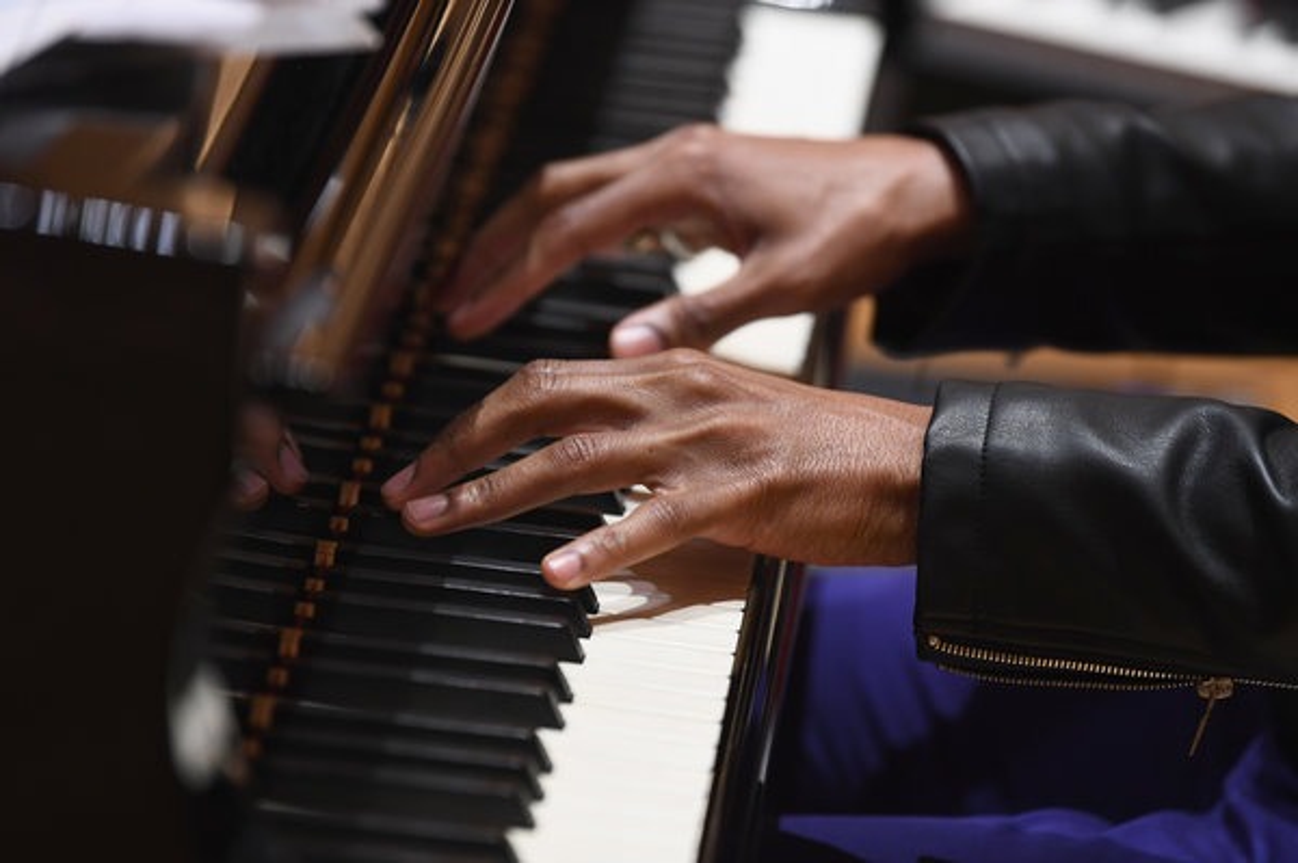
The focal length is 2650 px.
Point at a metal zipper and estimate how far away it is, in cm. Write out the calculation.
Position in the image: (1093, 675)
Edges: (929, 645), (1292, 688)
Size in the image = sqrt((1292 - 929)^2 + (688 - 645)^2) = 366 px
Actual size ≈ 12.0 cm
Distance from the camera = focal length * actual size / size in the image = 2650 * 12.0 / 366 = 86.9 cm
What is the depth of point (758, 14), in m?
1.210
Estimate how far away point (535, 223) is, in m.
0.999
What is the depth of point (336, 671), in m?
0.804
